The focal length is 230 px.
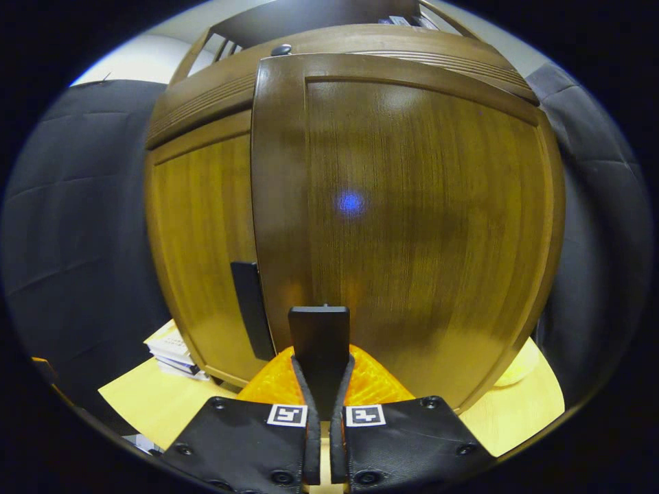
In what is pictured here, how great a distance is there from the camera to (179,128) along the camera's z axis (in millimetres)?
215

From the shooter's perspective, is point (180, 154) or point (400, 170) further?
point (180, 154)

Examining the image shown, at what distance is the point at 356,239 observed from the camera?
17.2 centimetres

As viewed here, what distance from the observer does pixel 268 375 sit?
0.092 m

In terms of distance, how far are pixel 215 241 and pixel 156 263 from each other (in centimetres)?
19.0

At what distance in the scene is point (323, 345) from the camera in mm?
109

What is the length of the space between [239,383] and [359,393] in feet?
1.285

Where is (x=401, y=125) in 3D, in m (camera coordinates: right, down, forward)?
(0.056, -0.105, 0.138)

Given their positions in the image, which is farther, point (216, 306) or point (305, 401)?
point (216, 306)

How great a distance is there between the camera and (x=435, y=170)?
143 millimetres

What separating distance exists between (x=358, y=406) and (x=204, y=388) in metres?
0.543

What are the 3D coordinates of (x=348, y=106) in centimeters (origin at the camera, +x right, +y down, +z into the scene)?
(1.6, -12.6, 14.0)

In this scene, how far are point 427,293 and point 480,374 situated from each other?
182mm

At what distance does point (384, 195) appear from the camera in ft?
0.524

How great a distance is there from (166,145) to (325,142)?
0.267m

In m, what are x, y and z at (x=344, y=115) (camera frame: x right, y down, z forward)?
(0.013, -0.117, 0.143)

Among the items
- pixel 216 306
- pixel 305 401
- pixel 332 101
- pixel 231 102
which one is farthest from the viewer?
pixel 216 306

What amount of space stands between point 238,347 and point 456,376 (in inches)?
12.49

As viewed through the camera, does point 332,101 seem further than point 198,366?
No

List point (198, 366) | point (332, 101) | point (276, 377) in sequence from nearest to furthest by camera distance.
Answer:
point (276, 377), point (332, 101), point (198, 366)

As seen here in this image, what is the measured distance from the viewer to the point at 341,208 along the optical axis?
0.167 meters

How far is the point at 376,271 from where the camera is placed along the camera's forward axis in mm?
178

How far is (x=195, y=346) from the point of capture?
0.344 m
